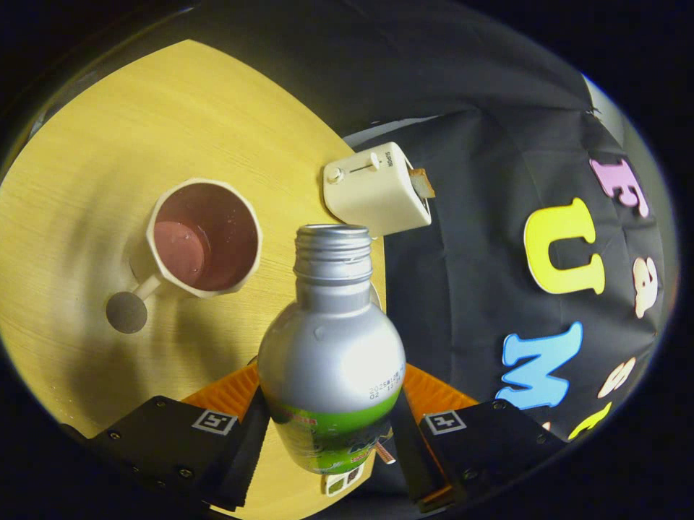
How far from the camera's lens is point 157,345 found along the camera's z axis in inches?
6.43

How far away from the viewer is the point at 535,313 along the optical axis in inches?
19.82

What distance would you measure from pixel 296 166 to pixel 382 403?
468 mm

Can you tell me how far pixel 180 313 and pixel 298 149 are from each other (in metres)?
0.434

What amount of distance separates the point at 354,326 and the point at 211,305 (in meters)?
0.217

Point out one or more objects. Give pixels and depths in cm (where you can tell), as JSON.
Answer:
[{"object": "silver metal bottle", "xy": [331, 347], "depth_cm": 8.0}, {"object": "cream faceted cup", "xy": [205, 238]}, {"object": "cream toaster", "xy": [375, 190], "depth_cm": 41.0}]

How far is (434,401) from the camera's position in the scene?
0.280 feet

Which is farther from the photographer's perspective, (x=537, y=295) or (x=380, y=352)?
(x=537, y=295)

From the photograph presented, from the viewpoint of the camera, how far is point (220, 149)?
0.937 feet

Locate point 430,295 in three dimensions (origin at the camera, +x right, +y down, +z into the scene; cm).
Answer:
(25.0, 11.8, 67.1)

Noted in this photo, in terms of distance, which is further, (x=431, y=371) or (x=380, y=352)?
(x=431, y=371)

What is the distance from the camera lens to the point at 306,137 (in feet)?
1.628

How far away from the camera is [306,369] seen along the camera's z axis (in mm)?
77

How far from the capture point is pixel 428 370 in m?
0.611

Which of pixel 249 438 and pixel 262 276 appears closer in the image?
pixel 249 438

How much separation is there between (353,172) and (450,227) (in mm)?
418

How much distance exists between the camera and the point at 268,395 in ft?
0.279

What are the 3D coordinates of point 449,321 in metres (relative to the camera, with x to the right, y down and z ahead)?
(0.301, 0.200, 0.625)
